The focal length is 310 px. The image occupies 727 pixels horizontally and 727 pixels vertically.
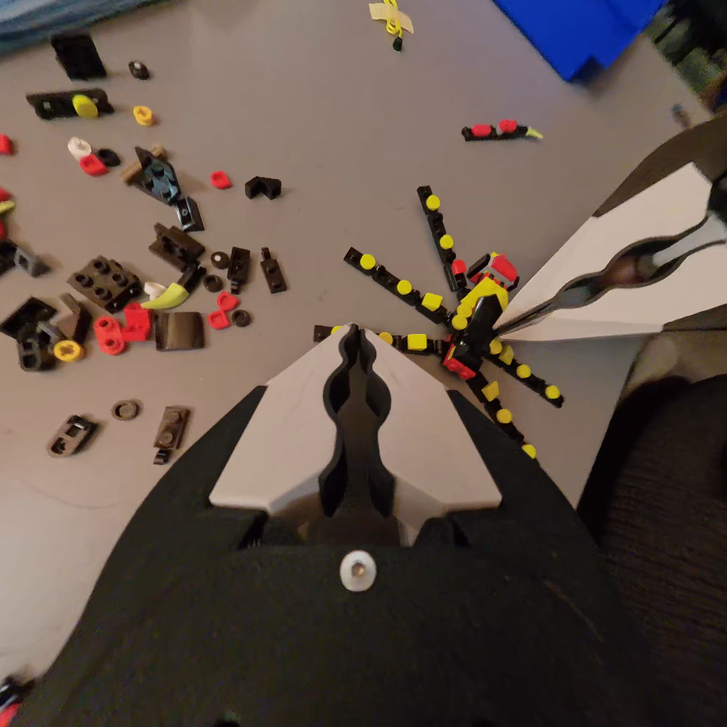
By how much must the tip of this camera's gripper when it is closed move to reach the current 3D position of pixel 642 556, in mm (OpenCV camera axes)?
(140, 111, 0)

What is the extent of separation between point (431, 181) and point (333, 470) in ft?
0.669

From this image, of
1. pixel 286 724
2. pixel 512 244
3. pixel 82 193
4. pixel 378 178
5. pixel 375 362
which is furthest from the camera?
pixel 512 244

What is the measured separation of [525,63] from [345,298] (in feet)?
1.005

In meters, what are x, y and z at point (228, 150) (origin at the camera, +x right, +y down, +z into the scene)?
(-0.071, -0.112, 0.160)

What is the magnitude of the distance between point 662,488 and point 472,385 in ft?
0.383

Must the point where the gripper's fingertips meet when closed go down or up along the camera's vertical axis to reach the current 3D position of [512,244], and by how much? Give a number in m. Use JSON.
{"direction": "up", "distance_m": 0.070}

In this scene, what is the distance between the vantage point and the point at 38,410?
0.363 feet

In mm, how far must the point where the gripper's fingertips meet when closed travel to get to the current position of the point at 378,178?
108

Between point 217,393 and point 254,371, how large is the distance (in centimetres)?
1.8

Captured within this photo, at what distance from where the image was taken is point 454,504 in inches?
2.54

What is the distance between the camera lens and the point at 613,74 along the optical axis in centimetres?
32.9

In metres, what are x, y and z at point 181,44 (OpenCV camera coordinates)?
(-0.099, -0.173, 0.165)

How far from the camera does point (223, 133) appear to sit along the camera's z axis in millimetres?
162

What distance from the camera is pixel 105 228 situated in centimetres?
13.2

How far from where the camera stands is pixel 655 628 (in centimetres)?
14.0

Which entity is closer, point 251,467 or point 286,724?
point 286,724

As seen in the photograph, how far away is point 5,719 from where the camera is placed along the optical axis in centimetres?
8.6

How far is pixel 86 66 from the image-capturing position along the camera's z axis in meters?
0.141

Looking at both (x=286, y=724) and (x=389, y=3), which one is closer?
(x=286, y=724)

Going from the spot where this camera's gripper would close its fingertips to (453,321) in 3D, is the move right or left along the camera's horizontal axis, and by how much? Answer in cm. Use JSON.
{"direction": "right", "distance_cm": 4.7}

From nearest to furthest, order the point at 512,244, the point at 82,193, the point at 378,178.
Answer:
the point at 82,193, the point at 378,178, the point at 512,244

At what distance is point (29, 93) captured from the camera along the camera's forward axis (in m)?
0.134

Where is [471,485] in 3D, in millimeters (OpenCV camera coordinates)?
(24, 27, 68)

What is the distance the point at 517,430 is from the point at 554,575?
0.136 m

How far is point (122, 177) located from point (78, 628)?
16.4 cm

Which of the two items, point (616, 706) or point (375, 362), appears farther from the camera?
point (375, 362)
